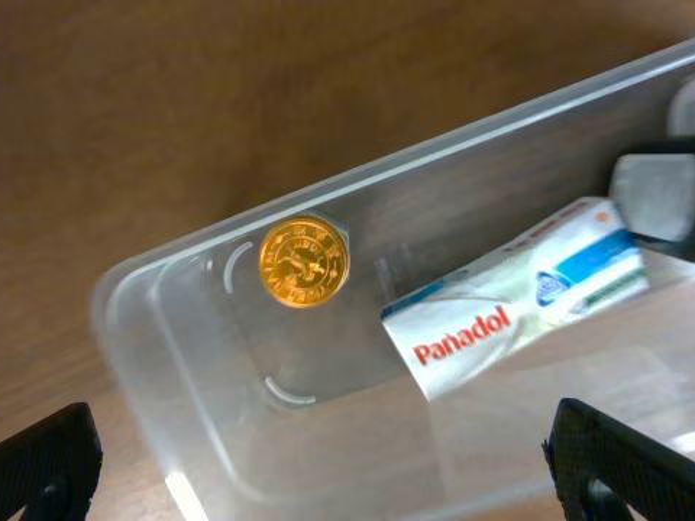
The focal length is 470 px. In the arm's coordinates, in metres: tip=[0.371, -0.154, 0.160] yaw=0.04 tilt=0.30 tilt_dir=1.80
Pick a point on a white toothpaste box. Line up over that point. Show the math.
White toothpaste box: pixel (566, 269)
Where the gripper would land: (341, 295)
Offset right in the image ≈ 0.106 m
Offset up in the image ≈ 0.012 m
Image right, in the arm's axes = (cos(yaw), sin(yaw)) = (cos(0.04), sin(0.04)) = (0.999, 0.040)
Image up, in the arm's axes = (-sin(yaw), cos(yaw)) = (-0.040, 0.999)
Move = offset right · image right + offset up · image up = 0.106 · (0.999, 0.040) + 0.012 · (-0.040, 0.999) = (0.105, 0.016) m
Target = tip + move = (0.371, -0.154) + (0.105, 0.016) = (0.476, -0.138) m
Length of the move = √(0.105² + 0.016²) = 0.106 m
Lined up before the move (within 0.02 m)? 0.106 ≥ 0.02, so no
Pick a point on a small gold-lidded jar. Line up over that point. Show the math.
Small gold-lidded jar: pixel (303, 248)
Where the gripper would land: (341, 295)
Offset right in the image ≈ -0.017 m
Offset up in the image ≈ 0.022 m
Image right, in the arm's axes = (cos(yaw), sin(yaw)) = (cos(0.04), sin(0.04)) = (0.999, 0.040)
Image up, in the arm's axes = (-sin(yaw), cos(yaw)) = (-0.040, 0.999)
Move = offset right · image right + offset up · image up = -0.017 · (0.999, 0.040) + 0.022 · (-0.040, 0.999) = (-0.018, 0.021) m
Target = tip + move = (0.371, -0.154) + (-0.018, 0.021) = (0.353, -0.133) m
Length of the move = √((-0.018)² + 0.021²) = 0.028 m
Lined up before the move (within 0.02 m)? 0.028 ≥ 0.02, so no
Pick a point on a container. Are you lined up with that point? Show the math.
Container: pixel (296, 433)
Where the gripper would land: (341, 295)
Offset right in the image ≈ -0.027 m
Offset up in the image ≈ -0.099 m
Image right, in the arm's axes = (cos(yaw), sin(yaw)) = (cos(0.04), sin(0.04)) = (0.999, 0.040)
Image up, in the arm's axes = (-sin(yaw), cos(yaw)) = (-0.040, 0.999)
Move = offset right · image right + offset up · image up = -0.027 · (0.999, 0.040) + (-0.099) · (-0.040, 0.999) = (-0.023, -0.100) m
Target = tip + move = (0.371, -0.154) + (-0.023, -0.100) = (0.348, -0.254) m
Length of the move = √((-0.023)² + (-0.100)²) = 0.103 m
Lined up (within 0.02 m)? 0.103 ≥ 0.02, so no
